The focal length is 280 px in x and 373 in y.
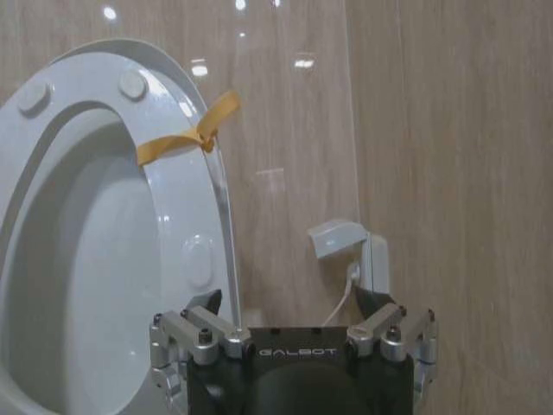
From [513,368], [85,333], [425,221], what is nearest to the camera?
[513,368]

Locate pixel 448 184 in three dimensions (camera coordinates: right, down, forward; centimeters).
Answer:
(22.7, -3.0, 37.4)

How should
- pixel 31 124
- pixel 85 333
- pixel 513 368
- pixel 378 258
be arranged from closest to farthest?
pixel 513 368 < pixel 31 124 < pixel 85 333 < pixel 378 258

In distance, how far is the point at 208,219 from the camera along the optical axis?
320 millimetres

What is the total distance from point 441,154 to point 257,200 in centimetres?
40.1

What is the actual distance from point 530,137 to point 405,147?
218mm

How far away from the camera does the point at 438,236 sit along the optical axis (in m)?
0.405

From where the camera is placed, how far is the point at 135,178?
0.402 metres

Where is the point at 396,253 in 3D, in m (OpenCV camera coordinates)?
(0.224, 0.057, 0.537)

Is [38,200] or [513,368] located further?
[38,200]

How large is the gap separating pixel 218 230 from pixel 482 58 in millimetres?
325

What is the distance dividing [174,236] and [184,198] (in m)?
0.035

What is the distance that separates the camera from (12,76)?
0.633 m

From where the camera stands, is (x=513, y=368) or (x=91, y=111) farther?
(x=91, y=111)

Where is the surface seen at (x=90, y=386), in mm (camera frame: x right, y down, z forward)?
(-258, 176, 378)

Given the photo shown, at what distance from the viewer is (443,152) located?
1.244 feet

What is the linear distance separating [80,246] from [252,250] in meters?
0.351

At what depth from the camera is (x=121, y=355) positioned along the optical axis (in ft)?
1.248

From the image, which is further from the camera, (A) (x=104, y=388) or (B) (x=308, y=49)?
(B) (x=308, y=49)

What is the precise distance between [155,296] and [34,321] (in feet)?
0.479

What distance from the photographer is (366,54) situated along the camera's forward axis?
0.593 m

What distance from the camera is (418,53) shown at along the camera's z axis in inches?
16.43

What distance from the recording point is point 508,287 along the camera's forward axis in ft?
0.965
